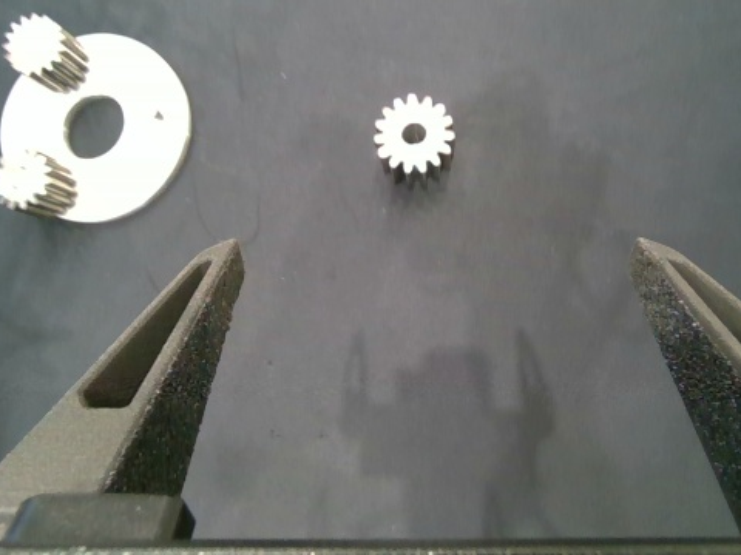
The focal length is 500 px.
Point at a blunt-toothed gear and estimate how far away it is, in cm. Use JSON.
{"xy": [45, 54], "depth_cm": 33.9}
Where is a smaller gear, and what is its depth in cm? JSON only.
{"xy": [416, 137], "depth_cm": 32.2}
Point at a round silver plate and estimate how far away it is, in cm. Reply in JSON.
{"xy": [124, 178], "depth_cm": 35.1}
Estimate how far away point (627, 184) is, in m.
0.32
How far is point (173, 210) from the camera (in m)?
0.35
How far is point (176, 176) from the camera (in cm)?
35.5
